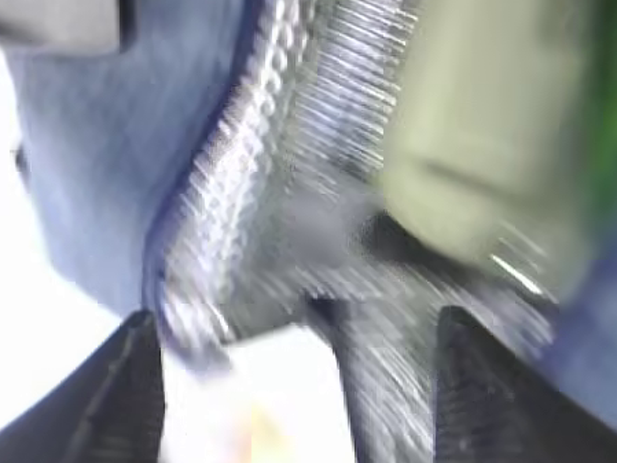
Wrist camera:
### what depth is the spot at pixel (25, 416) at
0.086 meters

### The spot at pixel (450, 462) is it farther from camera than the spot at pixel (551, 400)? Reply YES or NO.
YES

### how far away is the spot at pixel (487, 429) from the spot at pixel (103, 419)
0.052 meters

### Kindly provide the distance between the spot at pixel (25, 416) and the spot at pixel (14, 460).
0.011 meters

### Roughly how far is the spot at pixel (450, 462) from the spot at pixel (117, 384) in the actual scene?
0.055 meters

